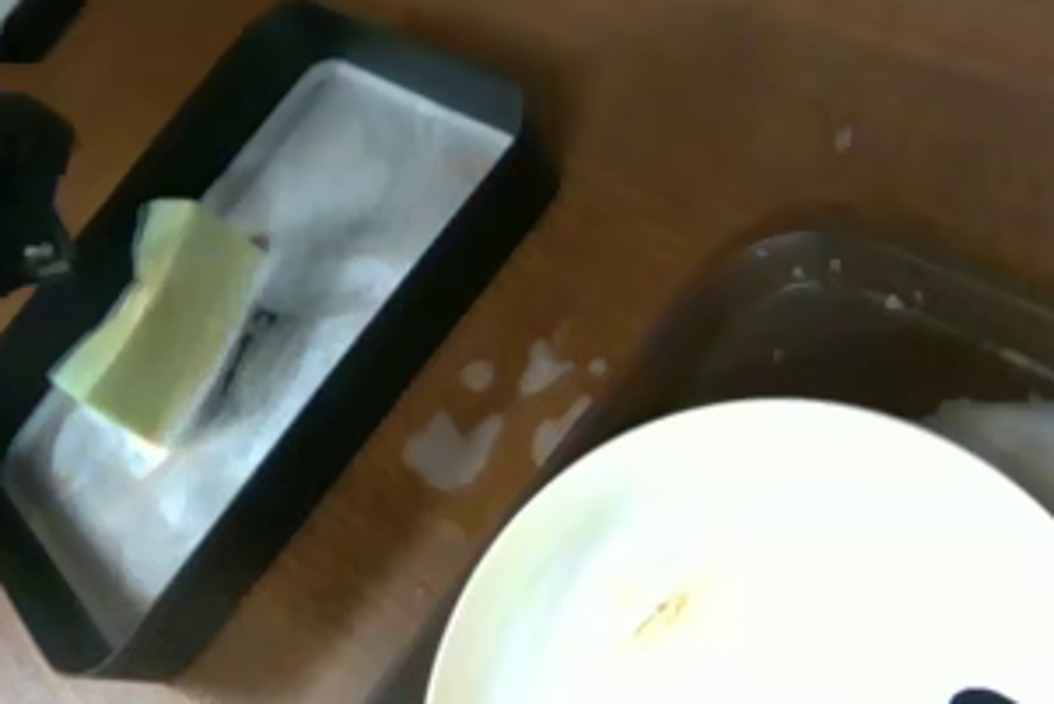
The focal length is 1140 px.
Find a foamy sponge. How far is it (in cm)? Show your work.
Pixel: (141, 369)
Edges: (111, 418), (220, 222)
Apparent span = √((220 − 111)² + (418 − 222)²) = 224 px
Physical span ≈ 8.1 cm
Distance from the camera = focal length × physical span ÷ apparent span = 1140 × 8.1 ÷ 224 = 41.2 cm
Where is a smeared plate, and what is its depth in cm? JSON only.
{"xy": [779, 572], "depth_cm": 32.1}
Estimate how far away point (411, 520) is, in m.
0.403
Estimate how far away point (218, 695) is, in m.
0.411
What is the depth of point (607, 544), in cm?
34.8
